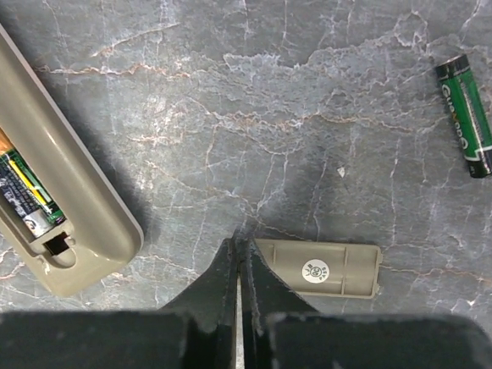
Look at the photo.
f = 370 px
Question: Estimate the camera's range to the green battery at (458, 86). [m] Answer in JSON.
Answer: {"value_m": 0.119}

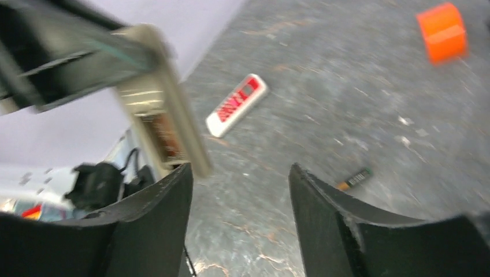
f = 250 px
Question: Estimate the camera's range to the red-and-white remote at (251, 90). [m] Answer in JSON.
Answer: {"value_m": 0.446}

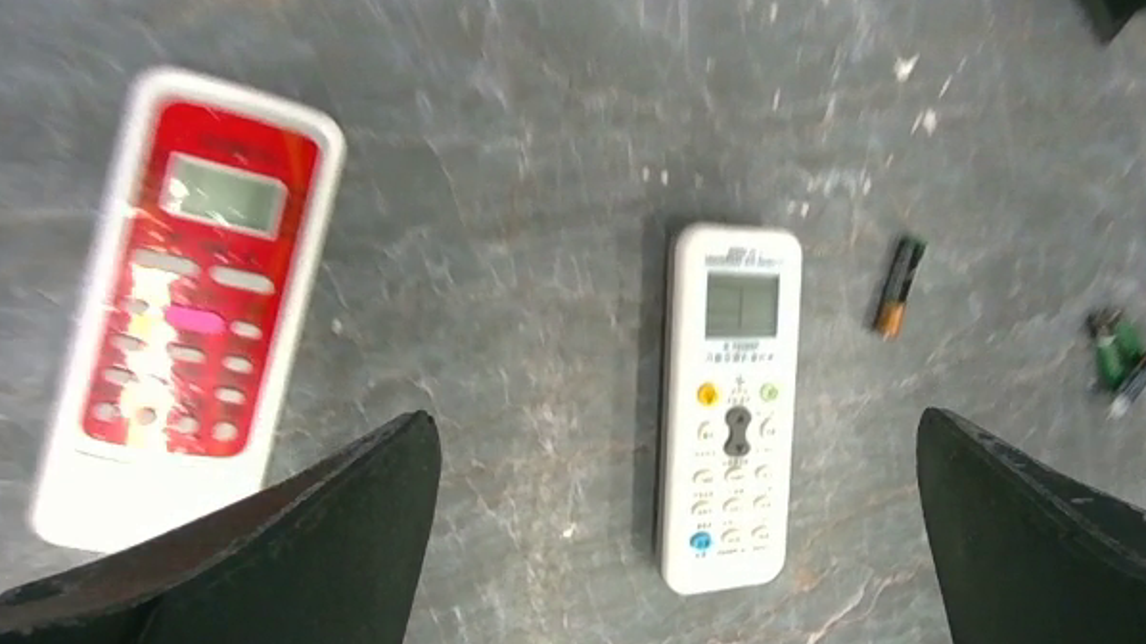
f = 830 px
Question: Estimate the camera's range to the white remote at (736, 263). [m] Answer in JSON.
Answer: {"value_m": 0.290}

